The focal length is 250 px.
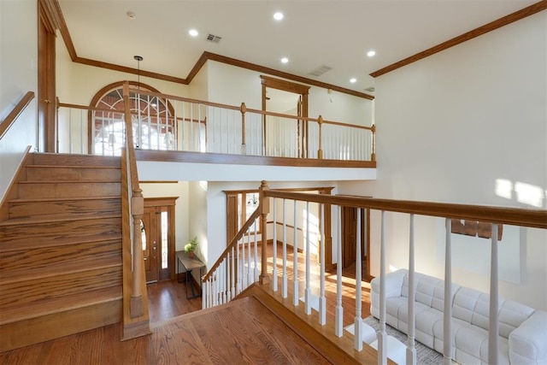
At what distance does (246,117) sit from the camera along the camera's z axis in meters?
5.40

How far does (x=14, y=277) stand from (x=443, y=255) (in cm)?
573

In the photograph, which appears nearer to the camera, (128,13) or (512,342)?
(512,342)

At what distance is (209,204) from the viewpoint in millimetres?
5160

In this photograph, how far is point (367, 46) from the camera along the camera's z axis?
4.95 meters

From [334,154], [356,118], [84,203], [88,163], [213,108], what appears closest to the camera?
[84,203]

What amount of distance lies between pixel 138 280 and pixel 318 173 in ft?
12.5

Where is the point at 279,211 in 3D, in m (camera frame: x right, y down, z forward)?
(0.21, 1.10, 9.53)

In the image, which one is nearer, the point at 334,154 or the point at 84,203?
the point at 84,203

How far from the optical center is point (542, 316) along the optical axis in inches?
122

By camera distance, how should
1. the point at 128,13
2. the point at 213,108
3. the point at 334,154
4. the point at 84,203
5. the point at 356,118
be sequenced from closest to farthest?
the point at 84,203 < the point at 128,13 < the point at 213,108 < the point at 334,154 < the point at 356,118

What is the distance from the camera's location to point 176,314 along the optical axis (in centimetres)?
493

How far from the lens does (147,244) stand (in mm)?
6207

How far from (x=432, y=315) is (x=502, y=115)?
3.29 meters

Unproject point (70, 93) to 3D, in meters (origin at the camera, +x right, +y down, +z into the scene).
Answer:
(-4.17, -1.82, 5.19)

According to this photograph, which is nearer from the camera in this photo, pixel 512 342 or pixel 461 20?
pixel 512 342

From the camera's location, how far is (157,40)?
4738mm

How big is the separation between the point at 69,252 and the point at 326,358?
6.84 ft

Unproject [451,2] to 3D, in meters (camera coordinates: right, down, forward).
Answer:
(2.62, -2.65, 3.71)

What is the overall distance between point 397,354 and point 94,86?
7.08 m

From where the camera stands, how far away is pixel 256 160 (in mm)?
4203

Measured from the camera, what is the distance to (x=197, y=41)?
4.76 meters

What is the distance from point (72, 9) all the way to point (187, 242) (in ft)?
16.8
